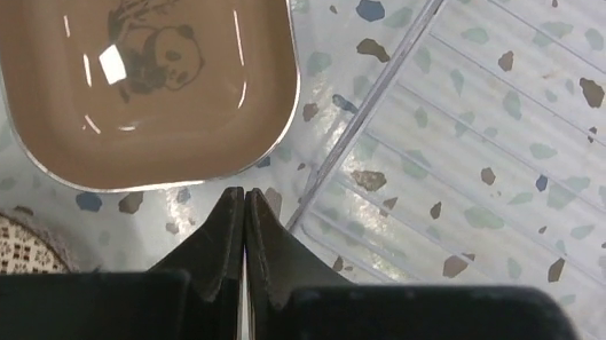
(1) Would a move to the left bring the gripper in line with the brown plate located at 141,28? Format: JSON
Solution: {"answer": true}
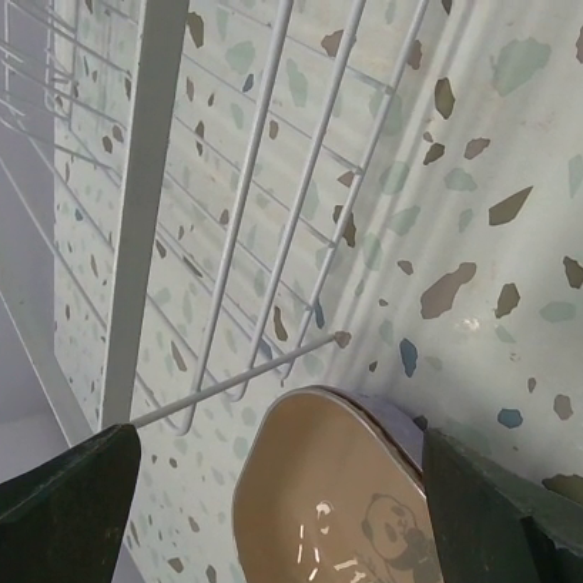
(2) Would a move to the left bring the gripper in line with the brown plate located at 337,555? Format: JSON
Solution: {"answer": false}
